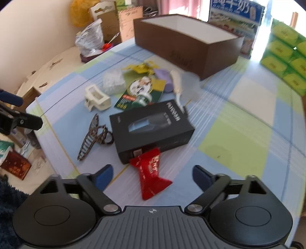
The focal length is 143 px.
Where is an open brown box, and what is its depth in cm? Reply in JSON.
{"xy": [187, 44], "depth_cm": 31.6}
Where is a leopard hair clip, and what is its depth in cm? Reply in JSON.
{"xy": [93, 134], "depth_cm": 25.2}
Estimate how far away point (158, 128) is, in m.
0.229
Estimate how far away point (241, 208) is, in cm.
5.0
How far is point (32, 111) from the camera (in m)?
0.328
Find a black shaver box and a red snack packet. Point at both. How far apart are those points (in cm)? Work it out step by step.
Black shaver box: at (151, 128), depth ≈ 22.9 cm
Red snack packet: at (151, 172), depth ≈ 20.9 cm
Difference in the image plane ≈ 6.6 cm
Depth difference = 22.9 - 20.9 = 2.0 cm
Distance = sqrt(difference in the image plane^2 + depth difference^2) = sqrt(6.6^2 + 2.0^2) = 6.9 cm
